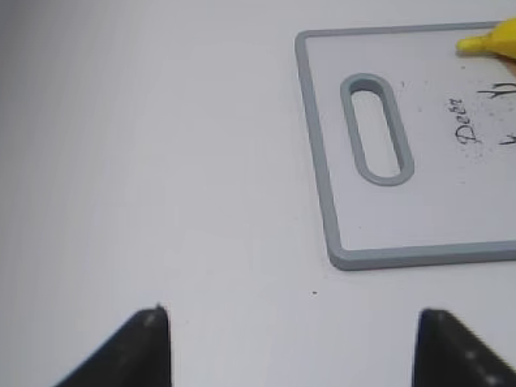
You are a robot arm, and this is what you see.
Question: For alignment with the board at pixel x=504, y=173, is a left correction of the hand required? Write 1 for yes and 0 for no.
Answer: 0

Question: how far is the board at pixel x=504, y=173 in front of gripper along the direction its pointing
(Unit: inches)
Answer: Approx. 12.3in

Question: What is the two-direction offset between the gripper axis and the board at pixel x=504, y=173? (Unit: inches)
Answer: Right: 5.8in, down: 2.8in

